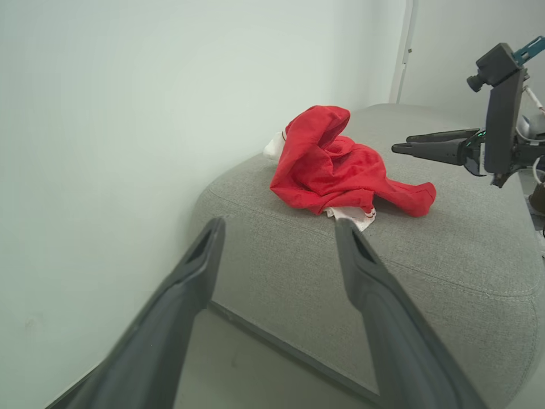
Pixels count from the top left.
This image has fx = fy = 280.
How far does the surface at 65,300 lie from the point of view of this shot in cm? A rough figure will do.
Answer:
40 centimeters.
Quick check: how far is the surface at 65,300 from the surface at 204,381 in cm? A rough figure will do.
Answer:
28 centimeters.
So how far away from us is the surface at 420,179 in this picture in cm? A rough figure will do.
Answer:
47 centimeters.
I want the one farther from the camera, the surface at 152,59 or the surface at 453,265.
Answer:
The surface at 152,59.
